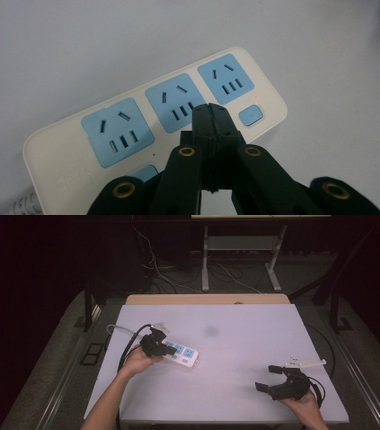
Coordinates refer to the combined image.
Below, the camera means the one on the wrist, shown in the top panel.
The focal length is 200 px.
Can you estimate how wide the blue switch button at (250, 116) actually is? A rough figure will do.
around 1 cm
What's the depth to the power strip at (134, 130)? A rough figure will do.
around 12 cm
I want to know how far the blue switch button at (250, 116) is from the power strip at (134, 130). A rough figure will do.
around 8 cm
